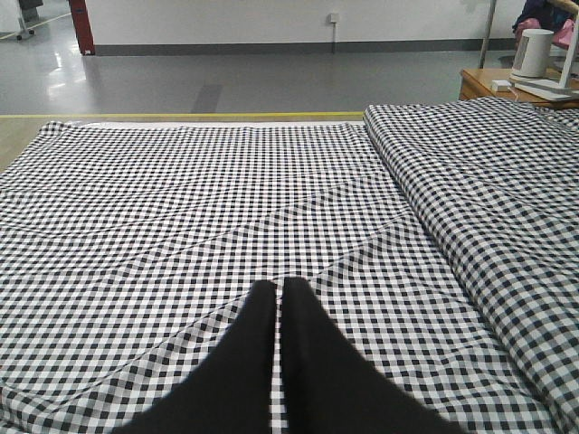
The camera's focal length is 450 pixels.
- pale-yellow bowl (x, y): not in the image
- can see the checked cloth: true
